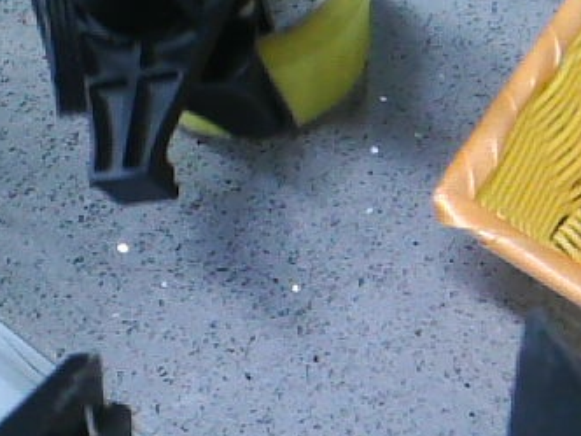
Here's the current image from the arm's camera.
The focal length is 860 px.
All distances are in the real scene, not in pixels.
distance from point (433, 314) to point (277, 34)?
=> 12.3 centimeters
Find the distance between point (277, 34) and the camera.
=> 32.8 centimeters
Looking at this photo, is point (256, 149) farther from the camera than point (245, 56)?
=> Yes
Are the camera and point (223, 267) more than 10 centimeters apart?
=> Yes
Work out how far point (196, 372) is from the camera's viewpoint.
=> 32.6 centimeters
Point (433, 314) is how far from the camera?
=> 33.2 centimeters
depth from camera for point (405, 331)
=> 32.9 centimeters
